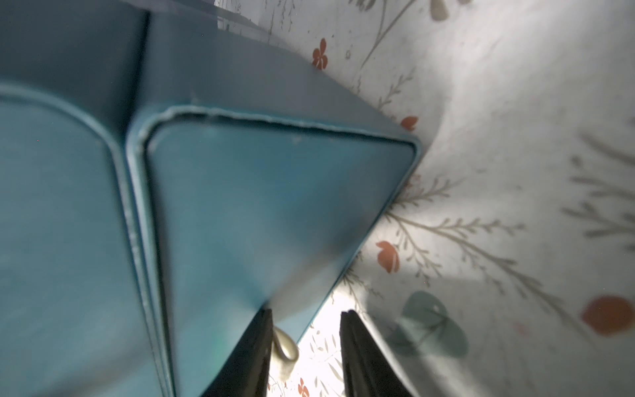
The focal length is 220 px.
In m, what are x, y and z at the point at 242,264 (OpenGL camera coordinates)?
(-0.019, -0.019, -0.065)

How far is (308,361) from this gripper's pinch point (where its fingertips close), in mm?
73

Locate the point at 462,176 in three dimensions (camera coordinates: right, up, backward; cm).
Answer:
(4.4, 0.5, -6.4)

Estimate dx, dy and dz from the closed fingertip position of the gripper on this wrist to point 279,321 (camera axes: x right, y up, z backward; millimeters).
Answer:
(-14, -6, -12)

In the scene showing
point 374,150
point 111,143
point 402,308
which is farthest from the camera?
point 402,308

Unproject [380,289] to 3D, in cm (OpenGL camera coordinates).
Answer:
(3.0, -3.7, -9.2)

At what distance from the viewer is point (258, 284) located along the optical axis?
7.6cm

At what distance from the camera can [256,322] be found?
83mm

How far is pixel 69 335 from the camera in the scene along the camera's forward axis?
0.052 m

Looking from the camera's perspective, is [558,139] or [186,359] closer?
[558,139]

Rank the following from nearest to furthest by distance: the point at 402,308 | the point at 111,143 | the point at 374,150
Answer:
the point at 111,143
the point at 374,150
the point at 402,308

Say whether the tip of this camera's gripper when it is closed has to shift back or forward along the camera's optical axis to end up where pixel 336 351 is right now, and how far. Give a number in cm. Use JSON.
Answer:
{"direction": "forward", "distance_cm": 2.5}

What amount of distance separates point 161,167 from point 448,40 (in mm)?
81

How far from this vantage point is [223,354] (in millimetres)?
99

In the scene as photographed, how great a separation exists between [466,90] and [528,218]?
0.035 m

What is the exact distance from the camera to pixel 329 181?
59 millimetres

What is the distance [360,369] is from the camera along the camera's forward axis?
65mm

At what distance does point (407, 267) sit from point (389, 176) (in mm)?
33

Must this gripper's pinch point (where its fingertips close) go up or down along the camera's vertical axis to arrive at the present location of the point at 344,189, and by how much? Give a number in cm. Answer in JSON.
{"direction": "up", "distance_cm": 5.2}

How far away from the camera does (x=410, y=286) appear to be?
8.0cm

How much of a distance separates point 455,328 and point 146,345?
0.094 metres

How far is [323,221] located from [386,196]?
2.5 cm

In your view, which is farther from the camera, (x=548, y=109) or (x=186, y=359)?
(x=186, y=359)

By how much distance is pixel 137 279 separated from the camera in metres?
0.050

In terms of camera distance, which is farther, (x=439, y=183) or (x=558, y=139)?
(x=439, y=183)

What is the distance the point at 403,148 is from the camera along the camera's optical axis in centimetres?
6.4
